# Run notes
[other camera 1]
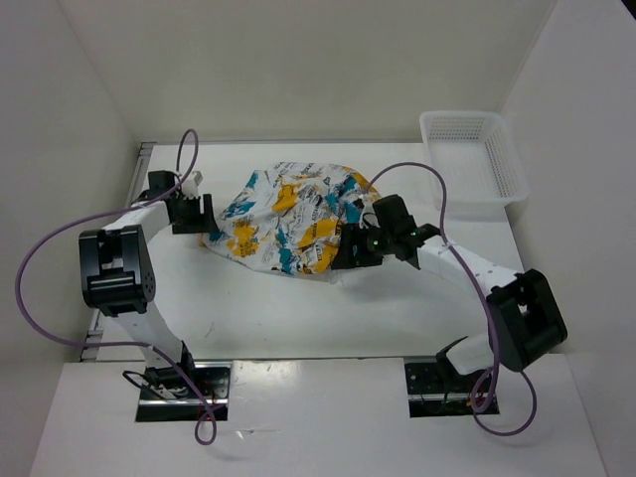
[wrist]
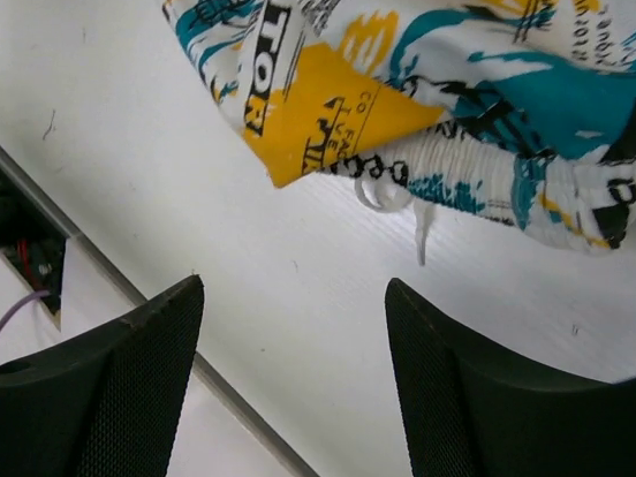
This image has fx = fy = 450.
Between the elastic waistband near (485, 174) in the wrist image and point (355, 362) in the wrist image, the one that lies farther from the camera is point (355, 362) in the wrist image.
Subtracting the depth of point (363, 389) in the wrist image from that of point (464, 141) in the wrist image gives -12.8 centimeters.
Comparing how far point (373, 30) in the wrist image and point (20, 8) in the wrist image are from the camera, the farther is point (20, 8) in the wrist image.
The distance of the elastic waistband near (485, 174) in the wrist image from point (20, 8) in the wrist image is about 42.7 centimeters.
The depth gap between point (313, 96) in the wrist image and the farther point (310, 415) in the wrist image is 15.1 centimeters.
